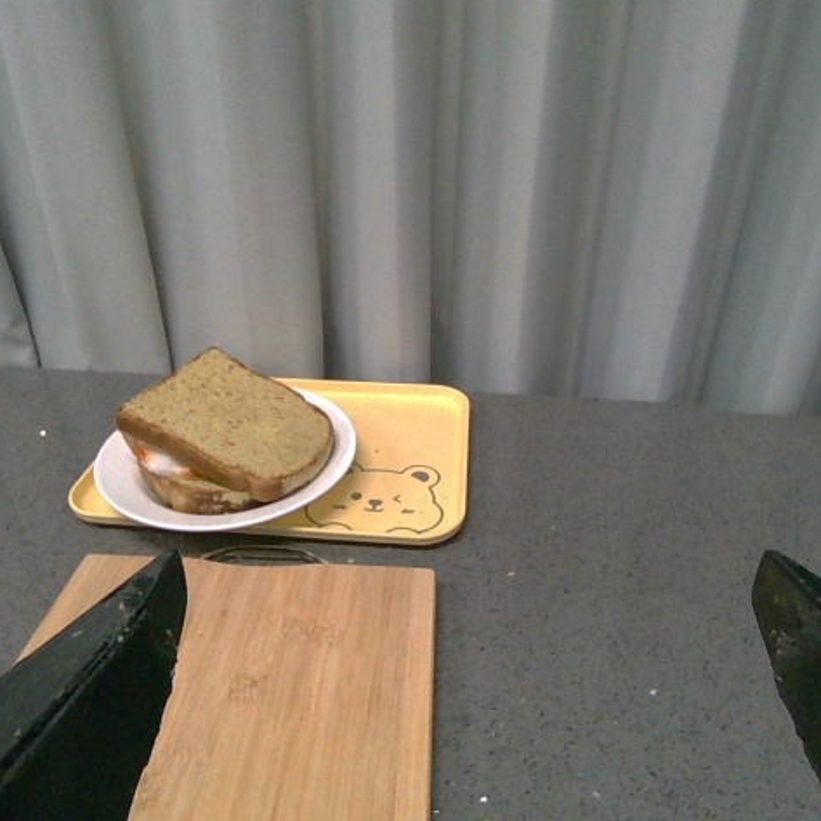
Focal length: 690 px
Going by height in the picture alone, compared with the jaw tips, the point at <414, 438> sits higher.
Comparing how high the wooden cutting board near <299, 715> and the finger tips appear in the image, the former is lower.
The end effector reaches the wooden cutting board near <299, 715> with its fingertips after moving 6.1 centimetres left, 25.2 centimetres down and 16.0 centimetres forward.
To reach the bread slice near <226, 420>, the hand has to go left.
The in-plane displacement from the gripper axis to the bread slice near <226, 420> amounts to 13.9 centimetres left and 19.6 centimetres down.
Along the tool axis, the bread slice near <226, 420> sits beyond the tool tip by 37.2 centimetres.
